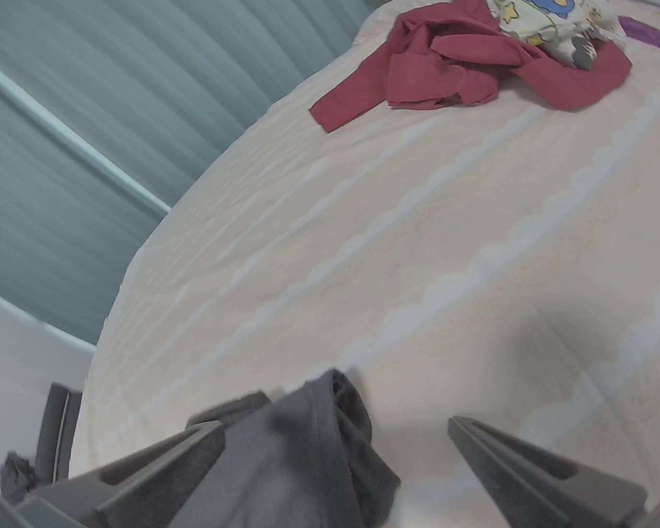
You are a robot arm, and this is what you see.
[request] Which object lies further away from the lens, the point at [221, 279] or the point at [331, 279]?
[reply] point at [221, 279]
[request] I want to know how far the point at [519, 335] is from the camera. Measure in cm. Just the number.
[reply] 9.0
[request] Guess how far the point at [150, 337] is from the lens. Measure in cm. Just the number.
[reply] 33.8
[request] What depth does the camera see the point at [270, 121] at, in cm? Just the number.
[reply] 74.6
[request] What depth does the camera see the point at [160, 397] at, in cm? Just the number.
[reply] 22.5
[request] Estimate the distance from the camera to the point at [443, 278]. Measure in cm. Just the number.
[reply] 12.8
